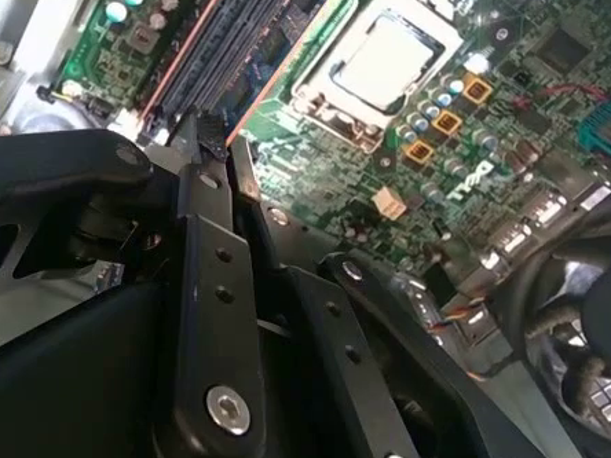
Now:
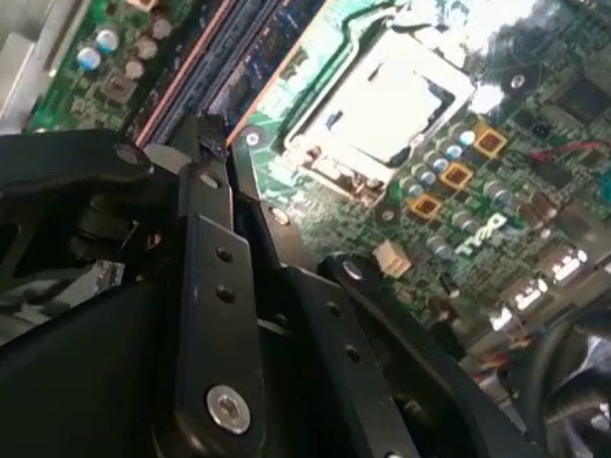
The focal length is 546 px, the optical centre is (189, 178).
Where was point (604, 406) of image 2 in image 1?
[577, 321]
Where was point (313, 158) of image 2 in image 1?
[317, 107]
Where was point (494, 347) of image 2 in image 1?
[482, 284]
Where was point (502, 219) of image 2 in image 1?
[490, 166]
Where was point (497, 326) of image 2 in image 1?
[486, 266]
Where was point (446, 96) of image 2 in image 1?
[437, 47]
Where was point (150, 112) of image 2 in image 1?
[171, 60]
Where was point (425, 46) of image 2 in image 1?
[418, 0]
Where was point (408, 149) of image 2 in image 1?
[403, 97]
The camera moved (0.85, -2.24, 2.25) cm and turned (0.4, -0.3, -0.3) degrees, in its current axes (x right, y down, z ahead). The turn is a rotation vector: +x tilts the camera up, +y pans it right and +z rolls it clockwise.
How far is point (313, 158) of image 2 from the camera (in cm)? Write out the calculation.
In image 1: (317, 107)
Lens distortion: small
Corrected for the turn = (317, 107) rotated by (-0.4, 0.3, 0.3) degrees = (320, 111)
Parallax in y = 111 - 158 = -47 px
Pixels from centre = 111 - 178 = -67 px
Depth = (focal length × move down - pixels from centre × move ahead) / parallax = (546 × (-2.24) - (-67) × 2.25) / (-47) = (-1223.04 - (-150.75)) / (-47) = -1072.29 / (-47) = 22.8 cm
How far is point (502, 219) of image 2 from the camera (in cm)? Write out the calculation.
In image 1: (490, 166)
Lens distortion: small
Corrected for the turn = (490, 166) rotated by (-0.4, 0.3, 0.3) degrees = (494, 171)
Parallax in y = 171 - 219 = -48 px
Pixels from centre = 171 - 178 = -7 px
Depth = (focal length × move down - pixels from centre × move ahead) / parallax = (546 × (-2.24) - (-7) × 2.25) / (-48) = (-1223.04 - (-15.75)) / (-48) = -1207.29 / (-48) = 25.2 cm
